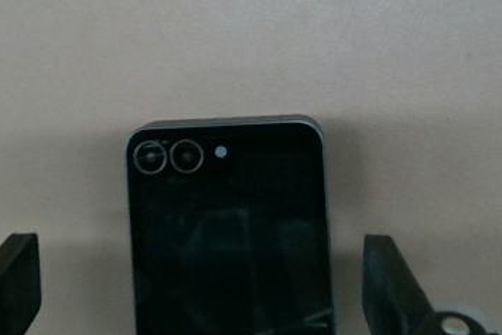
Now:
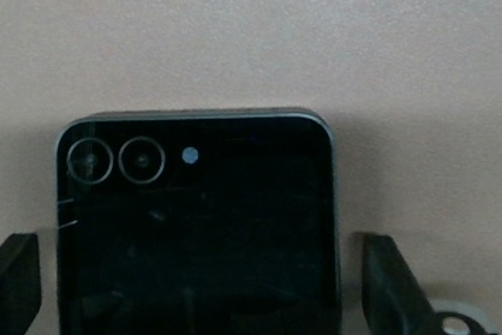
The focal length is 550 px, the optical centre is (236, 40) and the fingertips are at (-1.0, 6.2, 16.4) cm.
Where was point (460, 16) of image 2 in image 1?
[418, 44]
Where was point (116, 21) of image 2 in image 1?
[163, 54]
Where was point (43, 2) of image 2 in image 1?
[107, 41]
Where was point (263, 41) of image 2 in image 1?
[272, 66]
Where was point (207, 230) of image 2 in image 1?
[234, 204]
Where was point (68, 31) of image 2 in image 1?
[128, 62]
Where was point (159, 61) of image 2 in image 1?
[195, 83]
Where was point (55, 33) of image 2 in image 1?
[118, 63]
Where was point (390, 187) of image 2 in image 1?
[370, 173]
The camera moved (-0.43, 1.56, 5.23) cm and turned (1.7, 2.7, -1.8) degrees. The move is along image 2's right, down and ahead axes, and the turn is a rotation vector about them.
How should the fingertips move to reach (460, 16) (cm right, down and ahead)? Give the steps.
Same point in image 1: (418, 44)
Lens distortion: small
Without the rotation = (418, 44) rotated by (-1.7, -2.7, 1.8) degrees = (389, 65)
Shift in x = 389 − 460 = -71 px
Pixels from centre = 389 − 236 = 153 px
Depth = (focal length × move right − pixels from centre × move ahead) / shift = (550 × (-0.43) − 153 × 5.23) / (-71) = (-236.5 − 800.19) / (-71) = -1036.69 / (-71) = 14.6 cm
Right of the camera = (x − centre x) × depth / focal length = (460 − 236) × 14.6 / 550 = 5.9 cm
Down from the camera = (y − centre y) × depth / focal length = (16 − 40) × 14.6 / 550 = -0.6 cm
From the fingertips = (right, down, depth) − fingertips = (5.9, -0.6, 14.6) − (-1.0, 6.2, 16.4) = (6.9, -6.8, -1.8) cm
Would closing now pinch that exact spot? no
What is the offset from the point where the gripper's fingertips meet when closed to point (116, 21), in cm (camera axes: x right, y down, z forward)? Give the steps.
Same point in image 1: (163, 54)
Lens distortion: small
Without the rotation = (163, 54) rotated by (-1.7, -2.7, 1.8) degrees = (136, 68)
Shift in y = 68 − 21 = 47 px
Pixels from centre = 68 − 40 = 28 px
Depth = (focal length × move down − pixels from centre × move ahead) / shift = (550 × 1.56 − 28 × 5.23) / 47 = (858 − 146.44) / 47 = 711.56 / 47 = 15.1 cm
Right of the camera = (x − centre x) × depth / focal length = (116 − 236) × 15.1 / 550 = -3.3 cm
Down from the camera = (y − centre y) × depth / focal length = (21 − 40) × 15.1 / 550 = -0.5 cm
From the fingertips = (right, down, depth) − fingertips = (-3.3, -0.5, 15.1) − (-1.0, 6.2, 16.4) = (-2.3, -6.7, -1.3) cm
Would closing now pinch that exact spot? no
